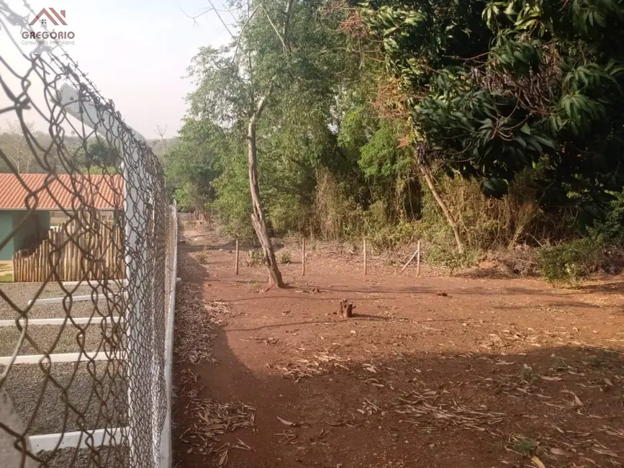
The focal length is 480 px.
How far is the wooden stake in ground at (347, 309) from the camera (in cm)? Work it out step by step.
Opposite edges: (346, 299), (346, 318)
Actual size ~ 29.3 cm
Size in pixels = 318 - 299 = 19 px
Depth = focal length * actual size / size in pixels = 480 * 29.3 / 19 = 740.2 cm
